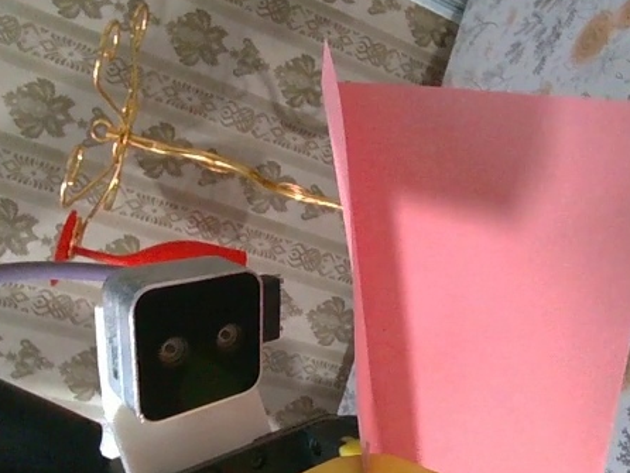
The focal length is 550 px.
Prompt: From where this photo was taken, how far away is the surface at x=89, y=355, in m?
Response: 0.674m

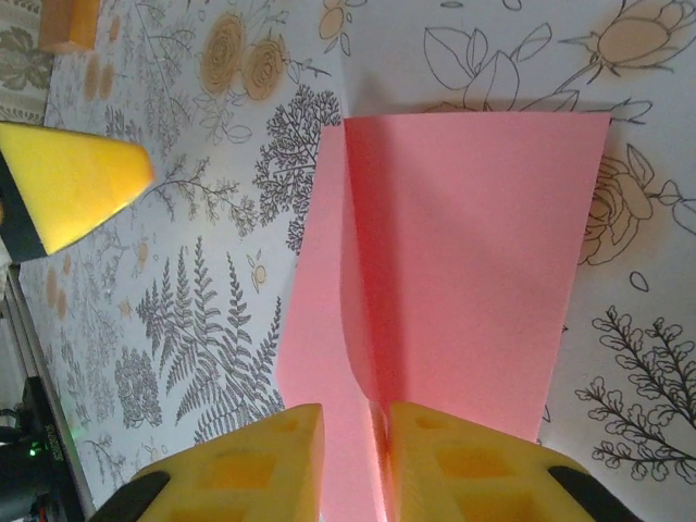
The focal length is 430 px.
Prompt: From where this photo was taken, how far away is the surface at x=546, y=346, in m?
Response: 0.101m

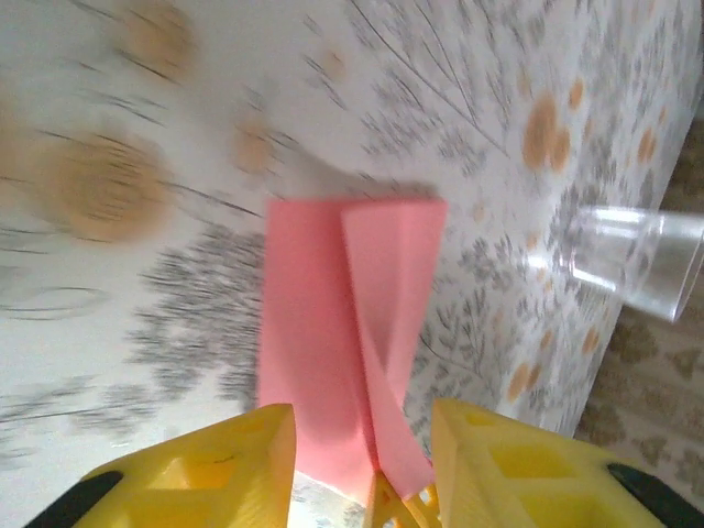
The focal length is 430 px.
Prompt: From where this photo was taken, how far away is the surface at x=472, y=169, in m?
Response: 0.229m

